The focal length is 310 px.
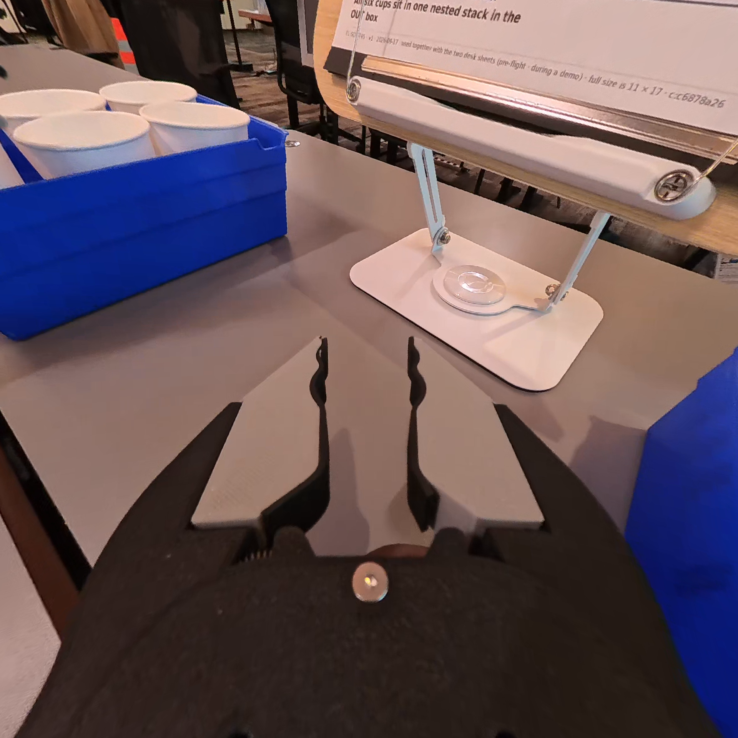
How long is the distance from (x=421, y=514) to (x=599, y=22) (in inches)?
8.74

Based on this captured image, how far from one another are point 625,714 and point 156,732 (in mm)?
56

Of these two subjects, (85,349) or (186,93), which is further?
(186,93)

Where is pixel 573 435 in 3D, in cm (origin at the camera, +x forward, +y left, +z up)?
(22.3, -14.7, -4.8)

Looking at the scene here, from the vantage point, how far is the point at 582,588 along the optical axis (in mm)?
52

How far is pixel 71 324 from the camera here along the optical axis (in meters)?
0.263

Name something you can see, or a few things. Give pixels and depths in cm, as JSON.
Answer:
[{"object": "grey table", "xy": [160, 379], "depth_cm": 23.3}]

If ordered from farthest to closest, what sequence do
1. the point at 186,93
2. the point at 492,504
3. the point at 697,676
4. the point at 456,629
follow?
the point at 186,93 > the point at 697,676 > the point at 492,504 > the point at 456,629

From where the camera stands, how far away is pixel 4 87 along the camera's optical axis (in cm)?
69.7

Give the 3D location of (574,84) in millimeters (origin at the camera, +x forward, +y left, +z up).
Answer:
(149, -99, 137)

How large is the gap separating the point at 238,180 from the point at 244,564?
1.093 feet

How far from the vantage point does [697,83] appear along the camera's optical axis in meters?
0.127

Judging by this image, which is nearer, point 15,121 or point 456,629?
point 456,629

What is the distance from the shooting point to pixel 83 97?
0.286 meters

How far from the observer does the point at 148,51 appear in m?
1.482

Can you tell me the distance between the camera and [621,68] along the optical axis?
0.139 meters

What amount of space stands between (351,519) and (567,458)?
0.151m

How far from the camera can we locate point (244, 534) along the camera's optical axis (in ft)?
0.197
